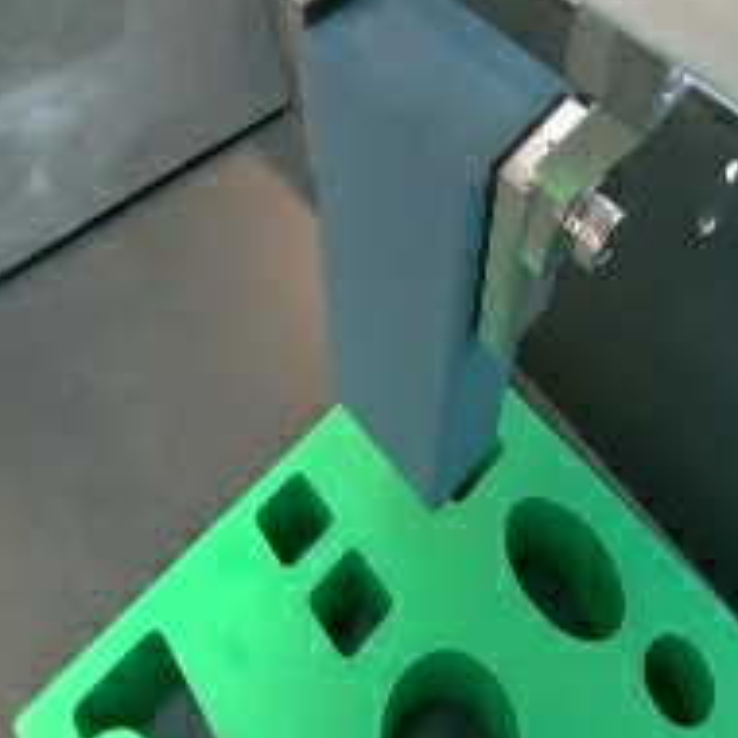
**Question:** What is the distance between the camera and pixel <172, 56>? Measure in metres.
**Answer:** Estimated at 0.46 m.

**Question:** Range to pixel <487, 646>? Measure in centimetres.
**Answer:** Somewhere near 24 cm.

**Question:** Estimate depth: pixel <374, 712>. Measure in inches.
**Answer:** 9 in.

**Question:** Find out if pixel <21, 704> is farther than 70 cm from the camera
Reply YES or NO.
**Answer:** NO

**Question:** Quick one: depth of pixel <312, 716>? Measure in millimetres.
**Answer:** Maybe 234 mm.

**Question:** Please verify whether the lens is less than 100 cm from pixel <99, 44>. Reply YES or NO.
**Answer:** YES

